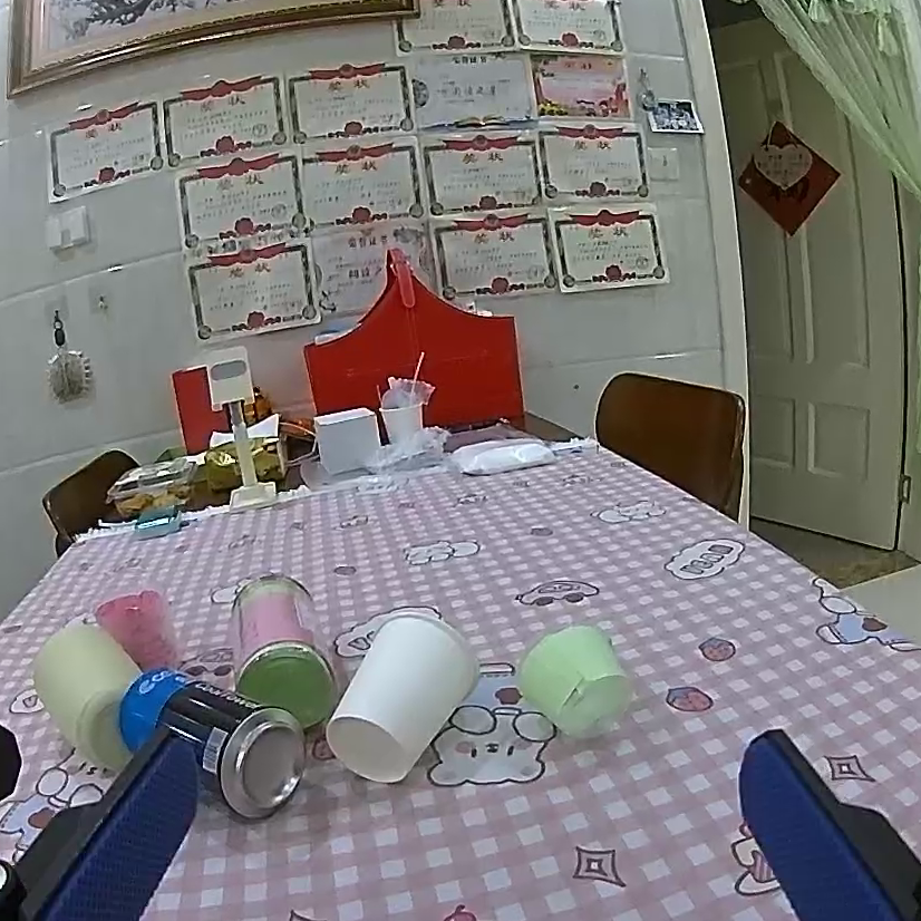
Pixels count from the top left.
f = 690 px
Prompt: Width of the white paper cup located at x=416, y=671 please.
Response: 59 mm

Prompt: How wide is the small green cup located at x=578, y=681 from the gripper's point of view?
Response: 67 mm

Prompt: wondering how long the white paper cup located at x=416, y=671 is
Response: 106 mm

